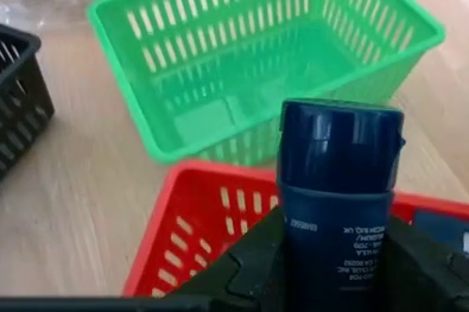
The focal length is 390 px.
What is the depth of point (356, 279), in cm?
8.2
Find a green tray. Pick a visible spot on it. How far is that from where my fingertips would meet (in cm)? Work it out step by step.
Where the fingertips would meet: pixel (323, 219), depth ≈ 10.9 cm
Green tray: pixel (280, 23), depth ≈ 25.3 cm
Ahead = object depth − fingertip depth = 25.3 − 10.9 = 14.4 cm
Right of the fingertips ≈ -1.4 cm
Down from the fingertips ≈ -10.5 cm
Straight-line distance = √(ahead² + right² + down²) = √(14.4² + (-1.4)² + (-10.5)²) = 17.9 cm
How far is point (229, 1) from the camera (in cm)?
22.7
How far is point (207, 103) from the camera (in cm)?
22.7
